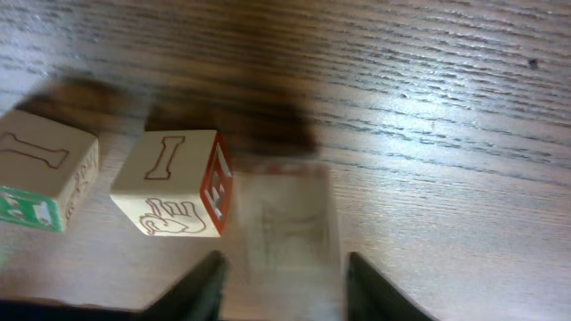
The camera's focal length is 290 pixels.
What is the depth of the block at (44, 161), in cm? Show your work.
Physical size ≈ 3.8 cm
Edges: (28, 226), (54, 122)
Size in pixels = √((54 - 28)² + (226 - 122)²) = 107 px
Distance = focal length · physical size / size in pixels = 290 · 3.8 / 107 = 10.3 cm
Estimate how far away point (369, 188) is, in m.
0.132
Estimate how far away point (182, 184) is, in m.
0.093
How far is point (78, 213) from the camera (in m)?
0.164
